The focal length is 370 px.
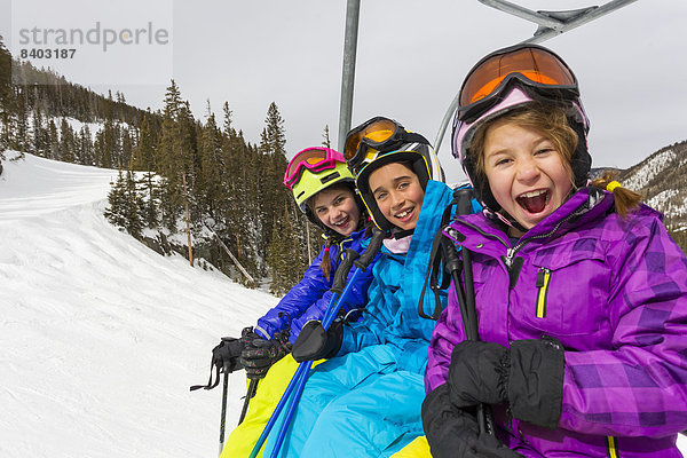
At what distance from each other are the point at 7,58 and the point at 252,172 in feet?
66.5

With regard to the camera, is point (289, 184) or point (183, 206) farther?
point (183, 206)

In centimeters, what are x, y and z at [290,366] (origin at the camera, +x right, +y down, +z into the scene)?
(-36, 93, 252)

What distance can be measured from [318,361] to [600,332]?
166cm

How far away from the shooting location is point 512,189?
4.21 feet

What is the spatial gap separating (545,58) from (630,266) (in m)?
0.77

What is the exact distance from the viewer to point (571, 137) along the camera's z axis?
1247mm

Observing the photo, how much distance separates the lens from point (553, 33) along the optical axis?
3078 millimetres

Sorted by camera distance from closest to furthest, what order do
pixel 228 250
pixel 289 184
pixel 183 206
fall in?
1. pixel 289 184
2. pixel 183 206
3. pixel 228 250

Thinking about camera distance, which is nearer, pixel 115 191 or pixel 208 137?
pixel 115 191

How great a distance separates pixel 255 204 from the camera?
39.2m

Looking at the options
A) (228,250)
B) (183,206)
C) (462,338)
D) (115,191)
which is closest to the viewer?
(462,338)

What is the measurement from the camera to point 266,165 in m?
39.8

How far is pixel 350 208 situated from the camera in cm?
310

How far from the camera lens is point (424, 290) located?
186 centimetres

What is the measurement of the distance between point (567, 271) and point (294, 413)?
1.64 m

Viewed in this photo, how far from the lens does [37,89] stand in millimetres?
78000

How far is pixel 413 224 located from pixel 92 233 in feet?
42.6

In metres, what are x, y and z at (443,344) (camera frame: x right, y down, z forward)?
(0.40, 0.46, 1.49)

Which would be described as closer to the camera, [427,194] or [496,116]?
[496,116]

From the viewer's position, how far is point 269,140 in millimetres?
39969

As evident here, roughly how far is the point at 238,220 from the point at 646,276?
34.0 m

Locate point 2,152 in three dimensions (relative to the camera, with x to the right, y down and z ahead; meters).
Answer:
(-19.73, -4.41, 21.62)
